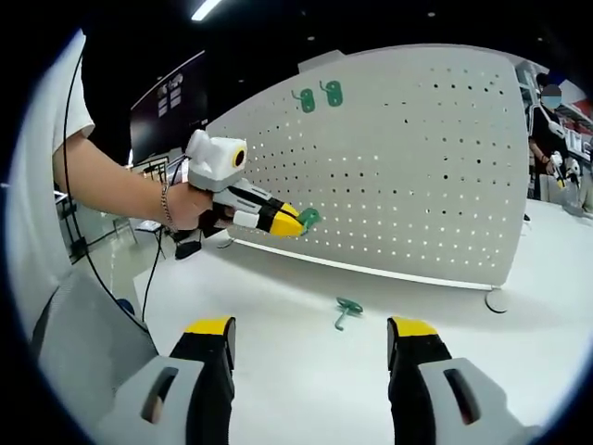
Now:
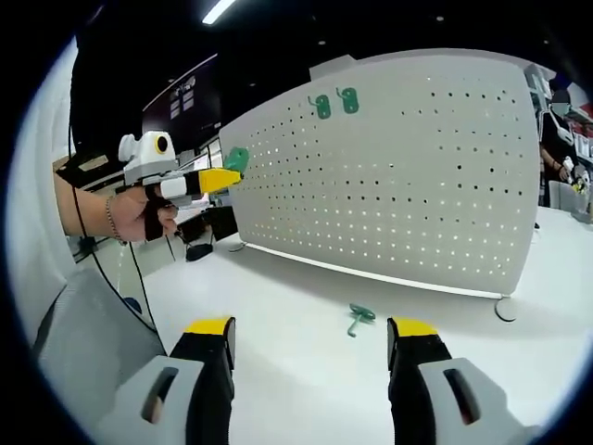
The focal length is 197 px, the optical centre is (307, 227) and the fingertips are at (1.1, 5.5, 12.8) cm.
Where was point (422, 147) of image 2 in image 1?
[408, 139]
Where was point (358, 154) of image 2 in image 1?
[343, 146]
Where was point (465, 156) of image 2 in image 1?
[451, 147]
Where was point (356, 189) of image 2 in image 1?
[340, 182]
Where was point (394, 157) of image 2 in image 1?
[379, 148]
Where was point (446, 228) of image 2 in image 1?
[432, 220]
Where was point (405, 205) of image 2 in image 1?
[390, 197]
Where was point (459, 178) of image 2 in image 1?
[445, 169]
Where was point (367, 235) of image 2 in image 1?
[353, 227]
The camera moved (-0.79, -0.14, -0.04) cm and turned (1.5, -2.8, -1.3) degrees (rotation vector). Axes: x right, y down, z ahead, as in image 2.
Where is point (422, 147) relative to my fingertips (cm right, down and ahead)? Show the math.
Match in image 1: (408, 139)
Lens distortion: too large to triangulate
Depth by eye ~ 22.3 cm
Right of the camera ~ 16.0 cm
Down from the camera ~ -11.1 cm
From the fingertips = (right, down, depth) - fingertips = (16.0, -11.1, 22.3) - (1.1, 5.5, 12.8) = (14.9, -16.6, 9.5) cm
Between the fingers? no
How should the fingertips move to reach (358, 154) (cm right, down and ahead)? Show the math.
Match in image 1: (343, 146)
Lens distortion: small
Without the rotation = (343, 146) rotated by (-1.5, 2.8, 1.3) degrees = (354, 152)
Parallax in x = 354 - 358 = -4 px, too small to triangulate
Depth by eye ~ 28.8 cm
Right of the camera ~ 7.9 cm
Down from the camera ~ -11.6 cm
From the fingertips = (right, down, depth) - fingertips = (7.9, -11.6, 28.8) - (1.1, 5.5, 12.8) = (6.8, -17.1, 16.0) cm
Between the fingers? no
